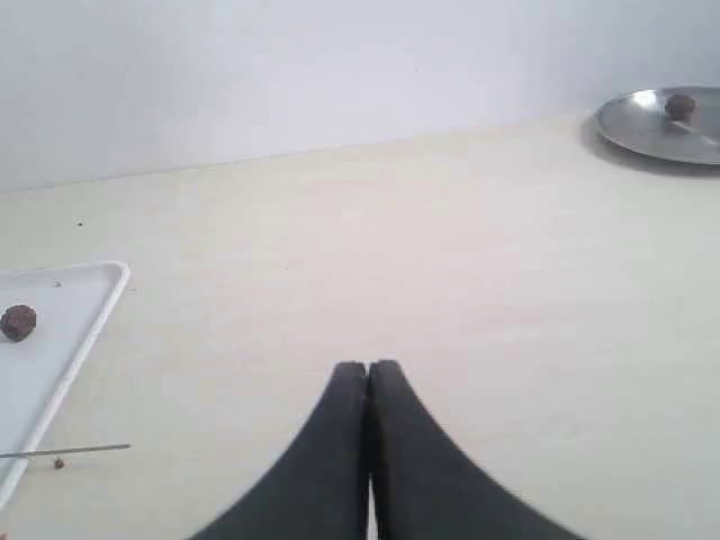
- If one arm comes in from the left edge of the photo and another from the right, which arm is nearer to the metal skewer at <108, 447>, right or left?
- Left.
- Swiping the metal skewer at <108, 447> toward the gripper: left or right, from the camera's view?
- Right.
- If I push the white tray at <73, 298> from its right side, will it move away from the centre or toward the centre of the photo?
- Away from the centre.
